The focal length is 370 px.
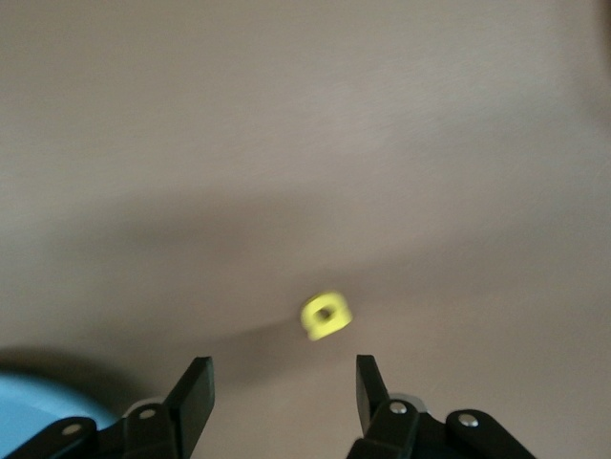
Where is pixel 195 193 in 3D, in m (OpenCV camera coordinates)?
(-0.066, -0.023, 0.216)

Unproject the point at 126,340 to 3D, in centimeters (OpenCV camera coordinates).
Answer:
(-11.2, 6.6, 22.6)

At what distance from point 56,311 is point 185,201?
0.335ft

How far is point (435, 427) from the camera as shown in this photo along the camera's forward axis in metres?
0.110

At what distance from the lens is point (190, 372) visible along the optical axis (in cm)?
13.9

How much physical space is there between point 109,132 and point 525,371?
312 millimetres

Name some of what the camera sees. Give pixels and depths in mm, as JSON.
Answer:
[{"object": "blue plate", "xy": [30, 417], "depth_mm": 225}, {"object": "yellow letter", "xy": [326, 316], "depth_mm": 237}]

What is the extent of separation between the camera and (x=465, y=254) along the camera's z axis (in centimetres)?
24.1

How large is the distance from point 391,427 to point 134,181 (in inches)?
7.27

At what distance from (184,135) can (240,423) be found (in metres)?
0.186

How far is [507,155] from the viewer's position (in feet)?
0.762

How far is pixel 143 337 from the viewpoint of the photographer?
8.94 inches

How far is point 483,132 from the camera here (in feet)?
0.748

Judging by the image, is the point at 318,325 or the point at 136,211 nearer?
the point at 136,211

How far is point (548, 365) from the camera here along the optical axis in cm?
26.2

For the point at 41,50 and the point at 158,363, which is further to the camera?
the point at 158,363

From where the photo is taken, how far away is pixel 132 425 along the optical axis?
0.107 metres
